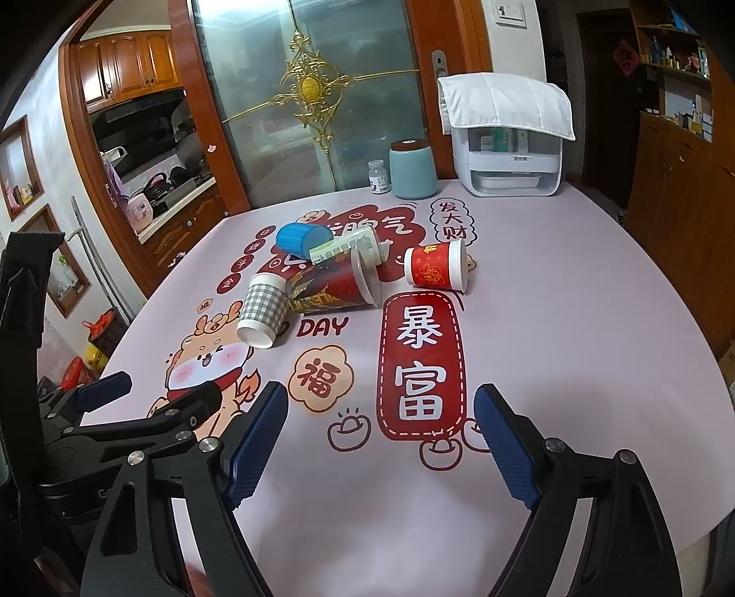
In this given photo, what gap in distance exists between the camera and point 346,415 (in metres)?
0.280

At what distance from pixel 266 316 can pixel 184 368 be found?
18.6 centimetres

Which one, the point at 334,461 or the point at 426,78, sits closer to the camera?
the point at 334,461

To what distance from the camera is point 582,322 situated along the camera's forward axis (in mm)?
304

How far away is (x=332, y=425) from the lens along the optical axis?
0.274 m

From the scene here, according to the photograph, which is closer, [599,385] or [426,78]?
[599,385]

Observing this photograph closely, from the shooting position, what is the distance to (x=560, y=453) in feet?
0.226

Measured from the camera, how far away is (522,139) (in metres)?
0.482

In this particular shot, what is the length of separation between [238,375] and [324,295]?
160 millimetres

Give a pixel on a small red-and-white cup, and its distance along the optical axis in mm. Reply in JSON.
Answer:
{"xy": [435, 272], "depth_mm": 353}

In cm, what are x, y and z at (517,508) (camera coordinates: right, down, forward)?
(11.9, 16.8, 18.1)

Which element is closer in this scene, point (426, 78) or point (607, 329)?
point (607, 329)

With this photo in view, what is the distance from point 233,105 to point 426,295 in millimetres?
823

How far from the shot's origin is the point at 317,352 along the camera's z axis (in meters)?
0.347

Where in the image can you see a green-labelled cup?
(347, 244)

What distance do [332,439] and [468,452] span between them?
133mm

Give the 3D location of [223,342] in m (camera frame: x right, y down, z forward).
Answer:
(-0.245, 0.042, 0.390)

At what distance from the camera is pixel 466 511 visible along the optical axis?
0.191 m

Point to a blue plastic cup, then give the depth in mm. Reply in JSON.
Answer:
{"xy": [301, 239], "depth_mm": 459}

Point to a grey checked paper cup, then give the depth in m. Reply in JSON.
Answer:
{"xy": [263, 306], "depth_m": 0.344}

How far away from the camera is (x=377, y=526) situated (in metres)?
0.195
